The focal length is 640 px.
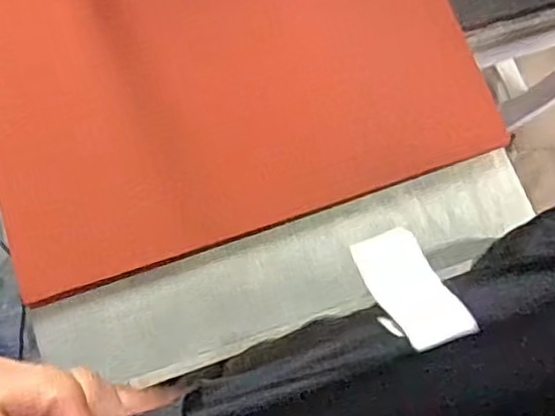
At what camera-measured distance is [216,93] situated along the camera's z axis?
0.503 m

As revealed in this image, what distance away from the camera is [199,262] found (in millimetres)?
496

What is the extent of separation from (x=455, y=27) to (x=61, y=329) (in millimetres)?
394

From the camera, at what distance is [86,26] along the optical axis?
48.9 centimetres

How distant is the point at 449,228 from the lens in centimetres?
53.1

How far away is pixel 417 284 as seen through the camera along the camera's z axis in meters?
0.251

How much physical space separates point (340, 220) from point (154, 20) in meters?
0.222

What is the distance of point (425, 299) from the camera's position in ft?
0.810

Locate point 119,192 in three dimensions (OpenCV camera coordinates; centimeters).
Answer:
(-12.4, -1.3, 48.5)

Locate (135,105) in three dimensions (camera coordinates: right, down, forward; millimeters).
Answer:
(-114, -82, 489)

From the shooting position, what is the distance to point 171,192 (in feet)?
1.623

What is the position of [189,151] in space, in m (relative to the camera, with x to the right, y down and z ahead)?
(-0.071, -0.046, 0.497)

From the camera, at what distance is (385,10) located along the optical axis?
0.528 m

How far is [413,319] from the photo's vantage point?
241 mm
